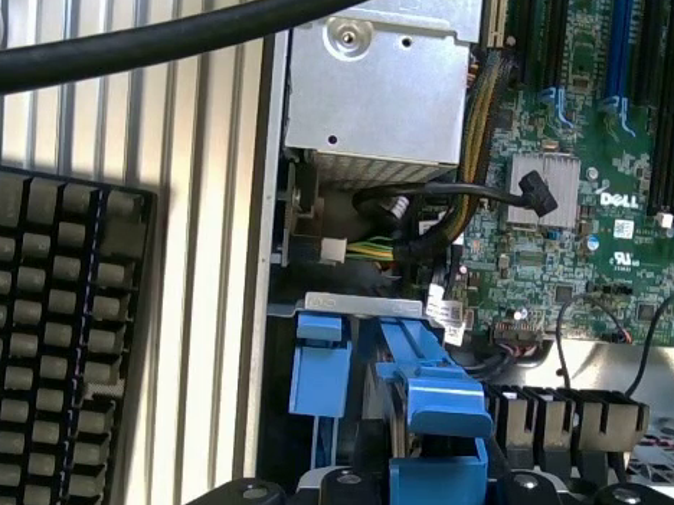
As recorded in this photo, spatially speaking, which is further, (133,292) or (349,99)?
(133,292)

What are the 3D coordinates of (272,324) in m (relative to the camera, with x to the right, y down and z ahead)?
(-0.023, 0.027, 0.211)

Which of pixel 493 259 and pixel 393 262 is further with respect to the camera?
pixel 493 259

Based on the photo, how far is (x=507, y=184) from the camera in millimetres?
341

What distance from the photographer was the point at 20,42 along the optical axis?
35.0 cm

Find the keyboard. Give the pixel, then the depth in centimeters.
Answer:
(22, 390), 32.7 centimeters

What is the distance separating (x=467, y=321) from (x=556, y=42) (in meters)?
0.178

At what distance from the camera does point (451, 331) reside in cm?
28.9

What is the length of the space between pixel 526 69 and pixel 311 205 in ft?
0.600

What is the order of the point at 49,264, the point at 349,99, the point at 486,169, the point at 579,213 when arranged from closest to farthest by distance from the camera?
the point at 349,99 → the point at 486,169 → the point at 49,264 → the point at 579,213

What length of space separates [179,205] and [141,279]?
0.167ft

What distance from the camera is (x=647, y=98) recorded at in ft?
1.128

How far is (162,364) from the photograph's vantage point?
35.7cm

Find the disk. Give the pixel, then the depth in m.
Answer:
(438, 498), 0.115 m

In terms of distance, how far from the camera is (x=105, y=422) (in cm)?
32.8

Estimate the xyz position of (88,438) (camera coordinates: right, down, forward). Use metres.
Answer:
(-0.142, 0.107, 0.329)

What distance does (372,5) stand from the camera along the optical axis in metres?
0.193

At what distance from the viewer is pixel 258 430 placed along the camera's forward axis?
7.74 inches

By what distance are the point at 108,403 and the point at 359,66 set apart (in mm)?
249
